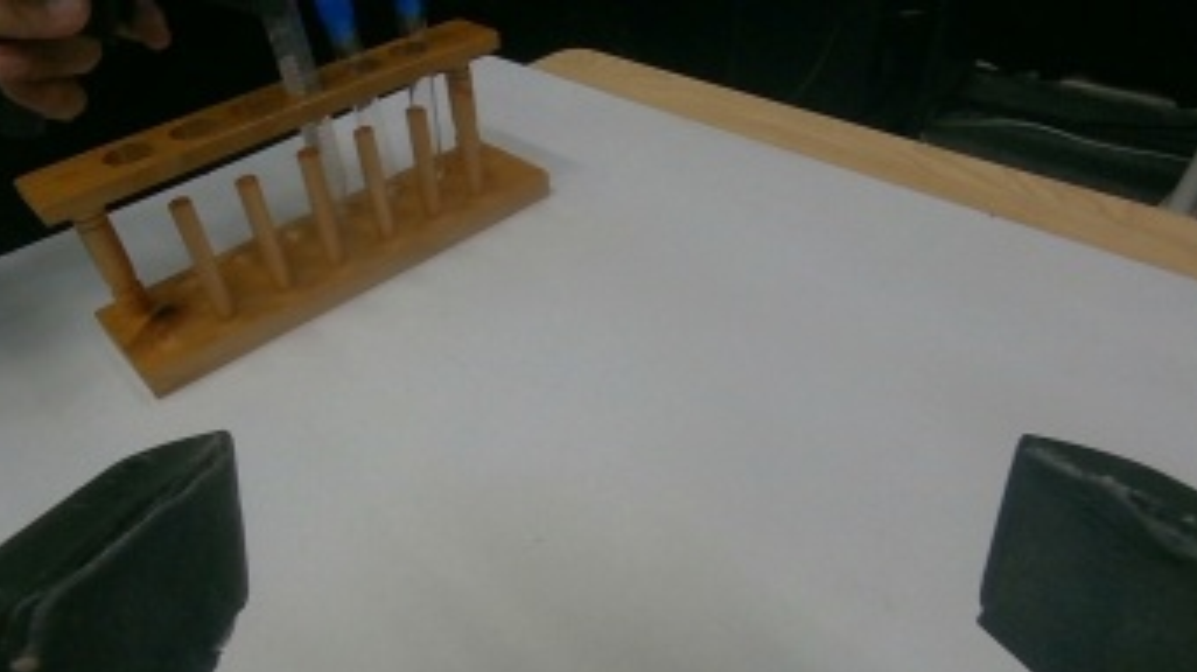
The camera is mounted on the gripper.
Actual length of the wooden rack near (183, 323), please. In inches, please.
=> 7.9 inches
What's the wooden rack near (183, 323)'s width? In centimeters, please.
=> 10.1 centimeters
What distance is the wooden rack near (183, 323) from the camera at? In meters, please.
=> 0.355 meters
